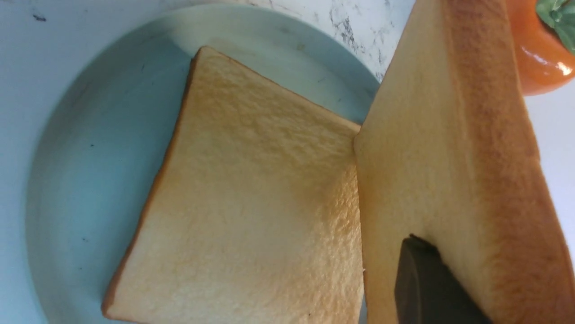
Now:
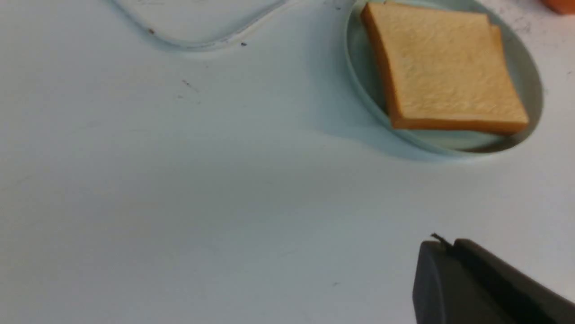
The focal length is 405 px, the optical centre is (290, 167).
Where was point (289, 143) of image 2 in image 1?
out of view
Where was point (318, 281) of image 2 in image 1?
out of view
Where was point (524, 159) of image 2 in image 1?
out of view
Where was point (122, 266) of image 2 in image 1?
out of view
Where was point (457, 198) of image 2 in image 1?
out of view
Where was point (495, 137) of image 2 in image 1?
out of view
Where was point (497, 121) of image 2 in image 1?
out of view
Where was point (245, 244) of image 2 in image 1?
out of view
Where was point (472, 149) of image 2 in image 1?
out of view
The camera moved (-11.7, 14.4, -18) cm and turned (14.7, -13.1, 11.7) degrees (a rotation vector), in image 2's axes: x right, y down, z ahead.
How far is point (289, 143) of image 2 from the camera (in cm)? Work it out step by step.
Match in image 1: out of view, so can't triangulate
Estimated depth ≈ 29.4 cm
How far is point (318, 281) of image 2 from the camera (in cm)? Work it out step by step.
Match in image 1: out of view, so can't triangulate
Estimated depth ≈ 25.8 cm
